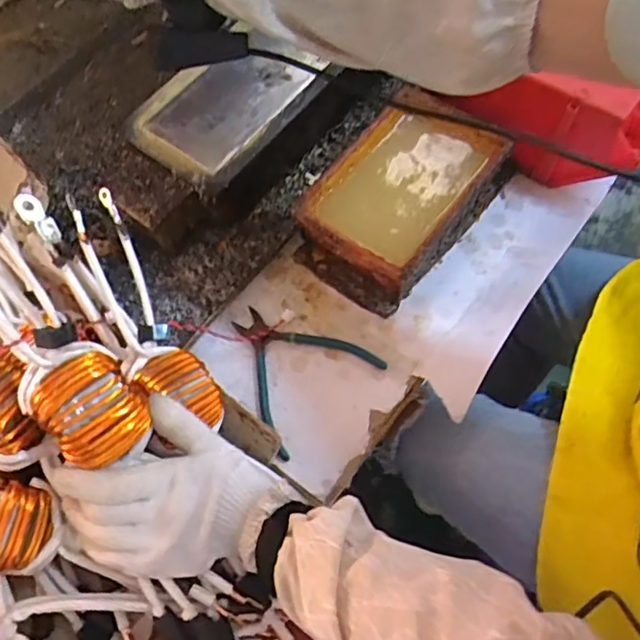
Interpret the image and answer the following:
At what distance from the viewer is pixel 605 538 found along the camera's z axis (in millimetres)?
486

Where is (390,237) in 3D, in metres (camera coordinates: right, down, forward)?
(0.076, -0.090, 0.602)

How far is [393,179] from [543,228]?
168 mm

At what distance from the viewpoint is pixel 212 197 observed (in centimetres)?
54.3

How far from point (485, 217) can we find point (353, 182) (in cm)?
15.1

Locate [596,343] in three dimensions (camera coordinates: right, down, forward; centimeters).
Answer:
(29.6, 2.5, 60.0)

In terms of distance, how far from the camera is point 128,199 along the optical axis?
0.552 meters

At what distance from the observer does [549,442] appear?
547 millimetres

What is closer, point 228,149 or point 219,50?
point 219,50

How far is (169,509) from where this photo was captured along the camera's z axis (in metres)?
0.417

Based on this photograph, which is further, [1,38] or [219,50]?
[1,38]

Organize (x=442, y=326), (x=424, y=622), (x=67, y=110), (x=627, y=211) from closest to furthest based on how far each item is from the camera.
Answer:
(x=424, y=622) → (x=442, y=326) → (x=67, y=110) → (x=627, y=211)

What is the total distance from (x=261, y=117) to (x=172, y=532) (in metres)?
0.400

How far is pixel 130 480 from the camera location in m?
0.407

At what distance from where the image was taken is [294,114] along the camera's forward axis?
56.2 centimetres

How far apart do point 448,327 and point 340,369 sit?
114 mm

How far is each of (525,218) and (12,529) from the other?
55.7 centimetres

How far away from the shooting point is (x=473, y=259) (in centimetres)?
58.4

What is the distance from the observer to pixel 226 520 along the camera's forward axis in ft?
1.412

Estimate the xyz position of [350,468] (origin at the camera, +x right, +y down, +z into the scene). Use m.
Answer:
(0.027, 0.132, 0.504)

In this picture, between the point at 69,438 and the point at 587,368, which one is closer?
the point at 69,438

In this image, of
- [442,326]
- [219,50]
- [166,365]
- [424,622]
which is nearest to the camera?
[424,622]

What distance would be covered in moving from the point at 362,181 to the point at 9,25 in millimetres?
619
